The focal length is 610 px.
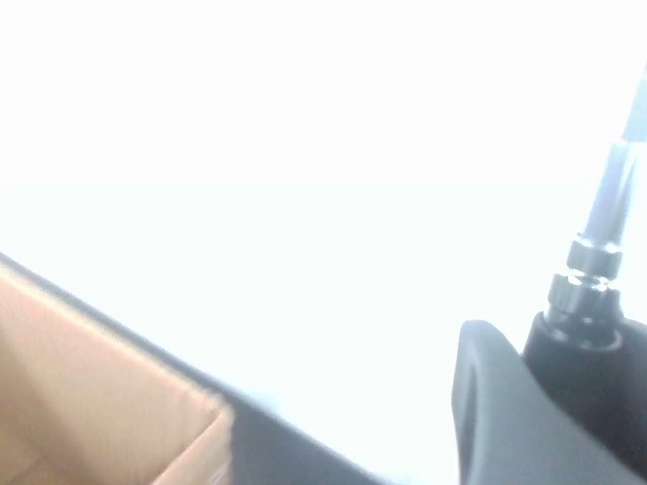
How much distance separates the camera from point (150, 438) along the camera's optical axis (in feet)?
0.877

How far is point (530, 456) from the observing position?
2.78 inches

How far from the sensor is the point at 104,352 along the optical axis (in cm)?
26.6

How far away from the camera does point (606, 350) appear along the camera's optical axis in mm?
113

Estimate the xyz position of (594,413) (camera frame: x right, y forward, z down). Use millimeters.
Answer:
(53, 117, 31)

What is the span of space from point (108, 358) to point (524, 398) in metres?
0.217

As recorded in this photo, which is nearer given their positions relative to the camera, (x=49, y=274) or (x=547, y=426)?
(x=547, y=426)

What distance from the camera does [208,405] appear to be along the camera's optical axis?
9.27 inches

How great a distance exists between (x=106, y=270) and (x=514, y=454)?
451mm

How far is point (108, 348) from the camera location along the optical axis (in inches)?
10.34

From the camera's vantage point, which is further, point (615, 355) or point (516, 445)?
point (615, 355)

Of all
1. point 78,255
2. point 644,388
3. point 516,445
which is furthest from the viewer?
point 78,255

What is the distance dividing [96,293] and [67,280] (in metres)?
0.027

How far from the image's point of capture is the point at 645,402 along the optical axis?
0.347 ft

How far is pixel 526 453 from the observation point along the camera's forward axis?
0.071m

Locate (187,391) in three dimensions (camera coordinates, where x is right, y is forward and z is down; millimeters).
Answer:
(-51, 244, 57)
